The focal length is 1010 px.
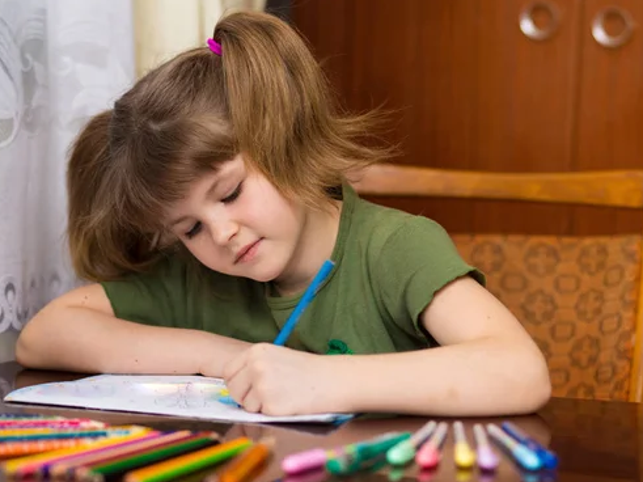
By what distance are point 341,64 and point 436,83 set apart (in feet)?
0.97

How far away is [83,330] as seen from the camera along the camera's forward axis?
112 centimetres

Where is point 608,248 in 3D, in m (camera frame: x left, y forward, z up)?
(-0.38, 1.33, -0.01)

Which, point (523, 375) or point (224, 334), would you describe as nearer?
point (523, 375)

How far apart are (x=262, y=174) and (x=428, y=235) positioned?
0.63 ft

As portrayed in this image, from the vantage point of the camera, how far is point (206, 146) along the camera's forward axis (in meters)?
1.06

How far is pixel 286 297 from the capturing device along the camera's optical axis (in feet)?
3.85

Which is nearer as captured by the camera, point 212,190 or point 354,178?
point 212,190

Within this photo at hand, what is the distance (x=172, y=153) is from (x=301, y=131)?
165mm

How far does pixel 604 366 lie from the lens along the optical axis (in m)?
1.31

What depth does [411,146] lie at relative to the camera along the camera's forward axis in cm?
299

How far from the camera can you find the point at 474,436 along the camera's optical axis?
2.48 ft

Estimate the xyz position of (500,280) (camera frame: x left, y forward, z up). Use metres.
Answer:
(-0.25, 1.39, -0.06)

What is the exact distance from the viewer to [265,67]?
3.63 ft

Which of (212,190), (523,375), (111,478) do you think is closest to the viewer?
(111,478)

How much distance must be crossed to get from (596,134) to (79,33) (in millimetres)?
1824

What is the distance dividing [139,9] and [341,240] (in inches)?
25.5

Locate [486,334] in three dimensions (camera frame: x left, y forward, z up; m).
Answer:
(-0.15, 0.93, -0.09)

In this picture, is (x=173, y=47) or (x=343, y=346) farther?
(x=173, y=47)

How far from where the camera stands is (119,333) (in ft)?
3.66

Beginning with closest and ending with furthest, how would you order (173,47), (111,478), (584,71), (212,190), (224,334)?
1. (111,478)
2. (212,190)
3. (224,334)
4. (173,47)
5. (584,71)

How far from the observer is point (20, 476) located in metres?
0.62

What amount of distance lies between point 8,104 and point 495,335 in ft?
2.42
